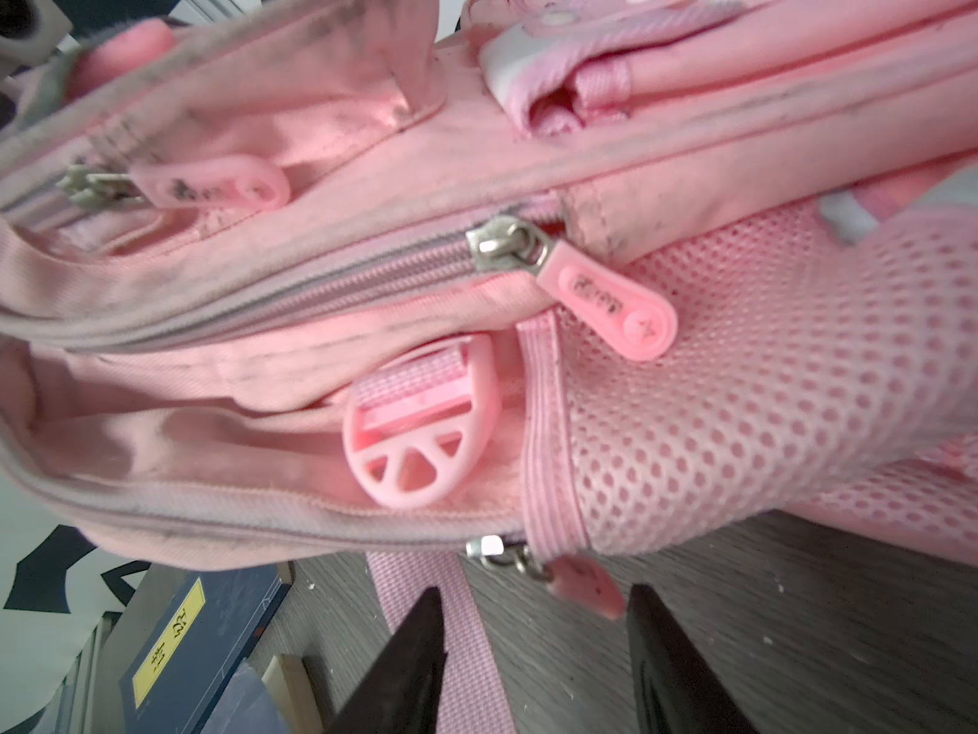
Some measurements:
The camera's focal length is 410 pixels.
Would the gripper still be short of the yellow label at pixel (177, 630) after advancing 100mm in the direction it points?
(A) No
(B) Yes

B

My fingers vs the yellow label at pixel (177, 630): how far apart, left to right?
(A) right 304mm
(B) left 304mm

B

